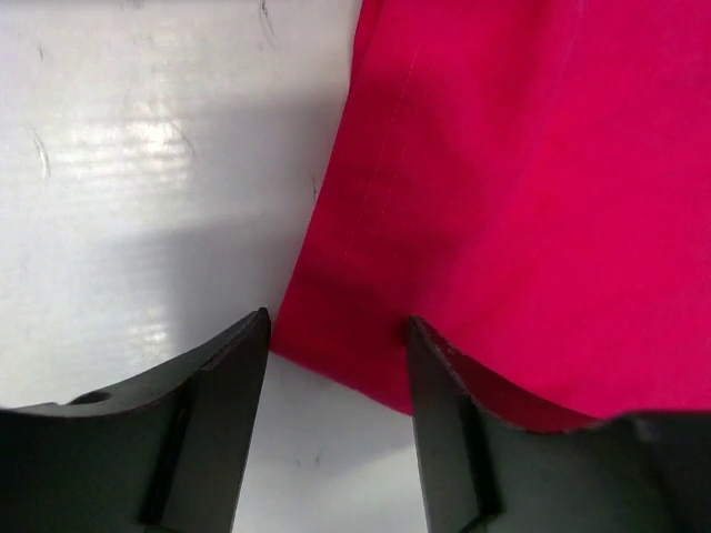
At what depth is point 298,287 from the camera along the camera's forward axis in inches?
6.02

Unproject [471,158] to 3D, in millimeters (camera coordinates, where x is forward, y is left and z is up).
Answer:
(148, -40, 38)

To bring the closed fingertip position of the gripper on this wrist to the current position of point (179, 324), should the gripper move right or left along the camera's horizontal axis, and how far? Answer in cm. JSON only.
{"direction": "left", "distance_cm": 5.3}

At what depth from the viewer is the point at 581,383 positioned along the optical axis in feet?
0.608

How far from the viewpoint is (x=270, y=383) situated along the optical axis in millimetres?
161

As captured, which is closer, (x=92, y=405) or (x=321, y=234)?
(x=92, y=405)

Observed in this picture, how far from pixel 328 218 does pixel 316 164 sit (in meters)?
0.018

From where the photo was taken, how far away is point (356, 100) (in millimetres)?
142

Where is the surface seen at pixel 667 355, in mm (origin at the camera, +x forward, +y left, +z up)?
(193, -141, -39)

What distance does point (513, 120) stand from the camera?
148 millimetres

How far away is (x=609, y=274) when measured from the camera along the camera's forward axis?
178mm

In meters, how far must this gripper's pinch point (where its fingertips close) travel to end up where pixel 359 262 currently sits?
0.022

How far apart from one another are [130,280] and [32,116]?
54mm

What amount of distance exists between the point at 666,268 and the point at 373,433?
14.2 cm

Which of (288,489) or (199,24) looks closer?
(199,24)

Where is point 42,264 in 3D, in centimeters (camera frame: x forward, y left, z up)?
(13.2, 9.6, 0.1)

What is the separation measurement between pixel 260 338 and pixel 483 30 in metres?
0.123

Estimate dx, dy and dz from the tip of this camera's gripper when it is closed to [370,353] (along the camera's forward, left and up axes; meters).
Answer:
(0.013, -0.012, -0.014)

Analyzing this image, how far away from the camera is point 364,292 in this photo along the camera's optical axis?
0.155m

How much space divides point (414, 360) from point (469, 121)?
8.1cm

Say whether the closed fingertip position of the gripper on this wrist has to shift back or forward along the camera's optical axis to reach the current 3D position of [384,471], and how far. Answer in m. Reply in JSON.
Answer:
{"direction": "forward", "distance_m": 0.035}

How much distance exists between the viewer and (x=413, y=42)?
0.452 feet

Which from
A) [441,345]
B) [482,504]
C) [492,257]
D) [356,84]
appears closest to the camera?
[482,504]

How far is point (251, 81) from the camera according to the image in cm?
13.4

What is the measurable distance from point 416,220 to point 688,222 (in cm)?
12.3

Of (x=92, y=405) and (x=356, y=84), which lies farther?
(x=356, y=84)

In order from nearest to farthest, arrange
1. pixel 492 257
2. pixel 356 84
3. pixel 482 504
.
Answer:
pixel 482 504 → pixel 356 84 → pixel 492 257
